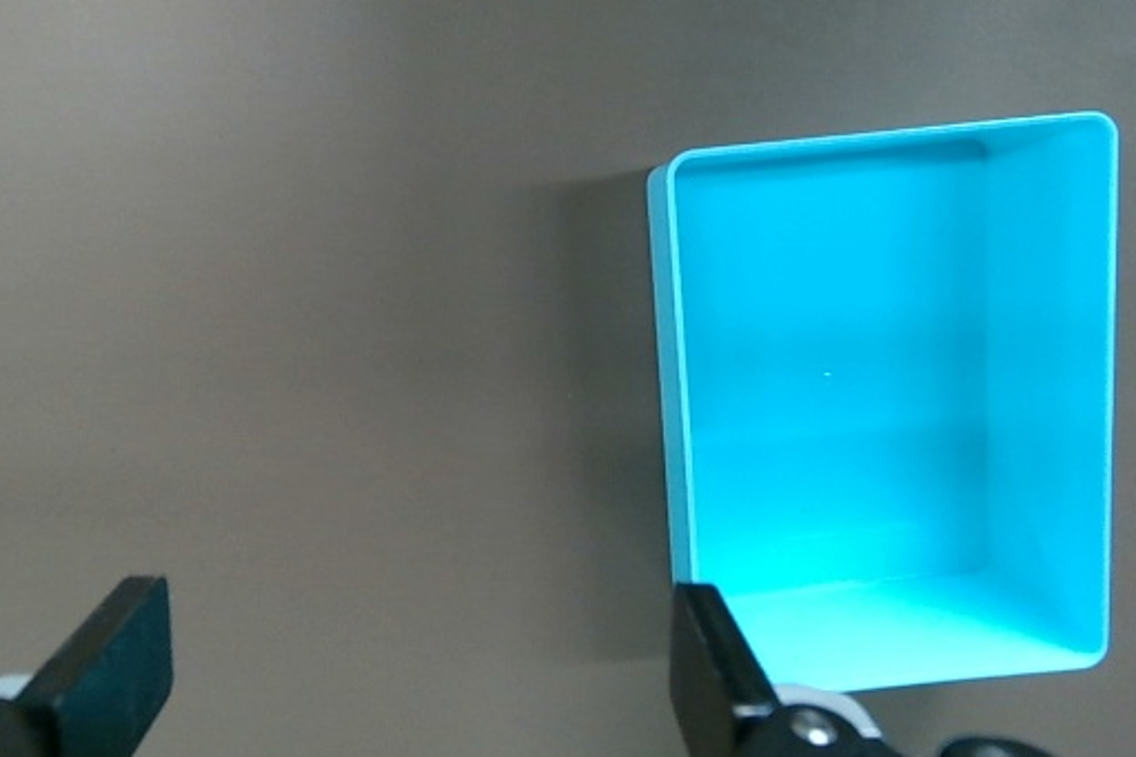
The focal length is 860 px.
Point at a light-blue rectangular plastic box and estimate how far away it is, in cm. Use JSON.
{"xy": [1079, 378], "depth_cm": 49.0}
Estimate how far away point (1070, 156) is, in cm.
48.1
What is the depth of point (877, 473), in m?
0.58
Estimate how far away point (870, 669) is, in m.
0.49
